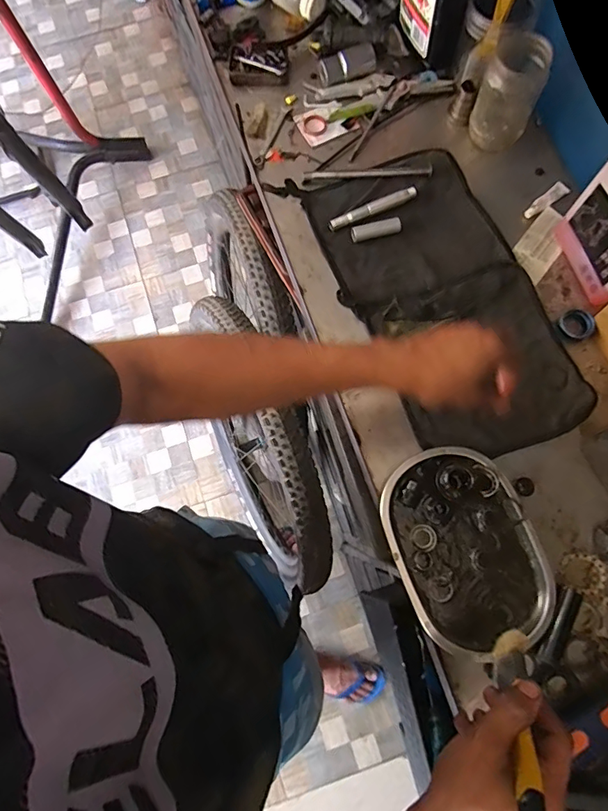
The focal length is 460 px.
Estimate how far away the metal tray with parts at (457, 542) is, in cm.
51.2
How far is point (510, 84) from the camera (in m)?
0.572
